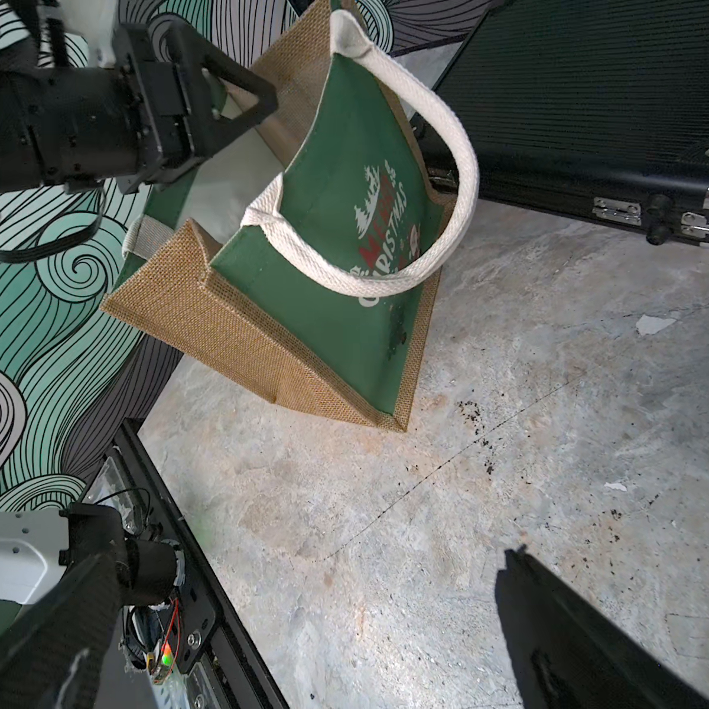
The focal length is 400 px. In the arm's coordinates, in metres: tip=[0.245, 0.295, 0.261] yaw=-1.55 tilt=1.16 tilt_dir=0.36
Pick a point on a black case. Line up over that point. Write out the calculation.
Black case: at (638, 114)
Spot straight below the gripper: (528, 615)
Offset right in the picture ≈ 0.169 m
Offset up in the picture ≈ 0.287 m
Picture right, in the arm's axes = (cos(yaw), sin(yaw)) = (cos(-1.55), sin(-1.55)) = (0.021, -1.000)
Picture up, in the arm's axes = (-sin(yaw), cos(yaw)) = (1.000, 0.021)
Move = offset right × picture right + offset up × picture up = 0.169 × (0.021, -1.000) + 0.287 × (1.000, 0.021) = (0.291, -0.163) m
Goal = tip + move = (0.245, 0.295) + (0.291, -0.163) = (0.536, 0.132) m
Length of the move = √(0.291² + (-0.163)²) = 0.334 m
Lined up already (within 0.02 m)? 0.334 ≥ 0.02, so no
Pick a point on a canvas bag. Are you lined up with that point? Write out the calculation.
Canvas bag: at (300, 308)
Spot straight below the gripper: (528, 615)
Offset right in the picture ≈ -0.065 m
Offset up in the picture ≈ 0.164 m
Picture right, in the arm's axes = (cos(yaw), sin(yaw)) = (cos(-1.55), sin(-1.55)) = (0.021, -1.000)
Picture up, in the arm's axes = (-sin(yaw), cos(yaw)) = (1.000, 0.021)
Move = offset right × picture right + offset up × picture up = -0.065 × (0.021, -1.000) + 0.164 × (1.000, 0.021) = (0.163, 0.068) m
Goal = tip + move = (0.245, 0.295) + (0.163, 0.068) = (0.408, 0.363) m
Length of the move = √(0.163² + 0.068²) = 0.177 m
Lined up (within 0.02 m)? 0.177 ≥ 0.02, so no
